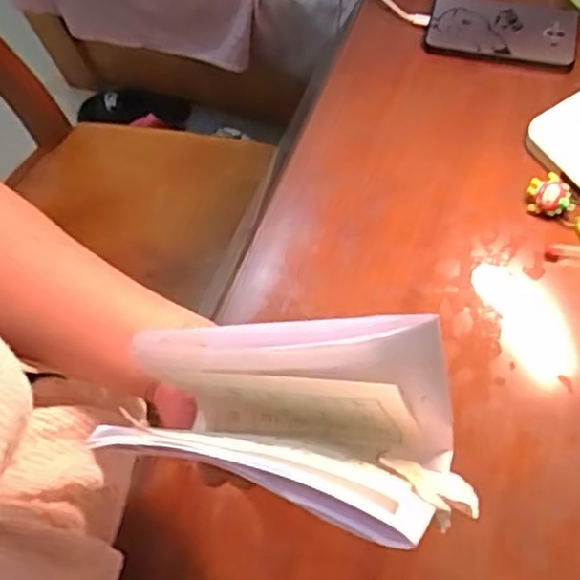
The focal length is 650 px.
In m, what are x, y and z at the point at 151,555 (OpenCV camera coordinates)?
(-0.090, 0.178, 0.483)

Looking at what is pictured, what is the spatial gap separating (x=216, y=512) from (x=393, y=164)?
1.070 feet

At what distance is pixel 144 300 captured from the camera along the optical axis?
0.418m

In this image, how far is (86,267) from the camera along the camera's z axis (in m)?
0.409

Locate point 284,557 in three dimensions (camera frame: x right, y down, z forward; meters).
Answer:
(-0.001, 0.184, 0.480)

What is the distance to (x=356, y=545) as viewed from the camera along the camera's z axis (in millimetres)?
475

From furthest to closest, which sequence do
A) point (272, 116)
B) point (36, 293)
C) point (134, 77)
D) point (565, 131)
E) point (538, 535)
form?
point (134, 77) → point (272, 116) → point (565, 131) → point (538, 535) → point (36, 293)

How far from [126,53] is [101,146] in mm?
612

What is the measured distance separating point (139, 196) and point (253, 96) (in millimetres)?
551

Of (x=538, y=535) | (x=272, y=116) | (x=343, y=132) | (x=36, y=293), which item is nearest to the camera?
(x=36, y=293)

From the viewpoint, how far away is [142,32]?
4.748 feet

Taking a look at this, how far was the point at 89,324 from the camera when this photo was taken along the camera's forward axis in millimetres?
405

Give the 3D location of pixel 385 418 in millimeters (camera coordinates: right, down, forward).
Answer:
(49, 64, 332)

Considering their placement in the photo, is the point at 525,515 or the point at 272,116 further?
the point at 272,116

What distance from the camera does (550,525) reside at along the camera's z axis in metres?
0.439

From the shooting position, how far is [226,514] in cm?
49.3

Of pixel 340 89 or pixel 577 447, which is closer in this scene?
pixel 577 447

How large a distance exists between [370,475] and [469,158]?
0.358 m

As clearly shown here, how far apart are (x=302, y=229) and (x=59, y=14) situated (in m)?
1.220

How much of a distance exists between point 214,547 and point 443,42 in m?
0.489

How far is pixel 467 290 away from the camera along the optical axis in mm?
530

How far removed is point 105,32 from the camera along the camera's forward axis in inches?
59.02

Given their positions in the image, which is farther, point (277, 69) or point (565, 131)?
point (277, 69)
